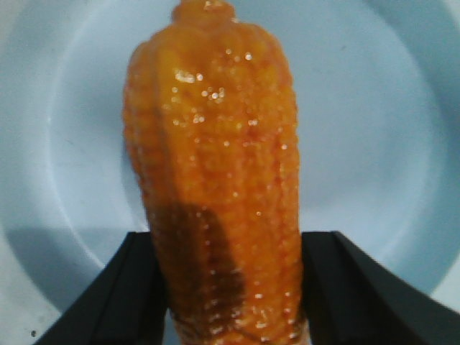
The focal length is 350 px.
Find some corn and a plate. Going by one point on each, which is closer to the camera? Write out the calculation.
Corn: pixel (215, 144), depth: about 7.6 cm
Plate: pixel (374, 107), depth: about 13.9 cm
Comparison: 7.6 < 13.9
Closer to the camera: corn
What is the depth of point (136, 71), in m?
0.077
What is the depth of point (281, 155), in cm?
8.4
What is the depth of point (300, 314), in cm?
9.9
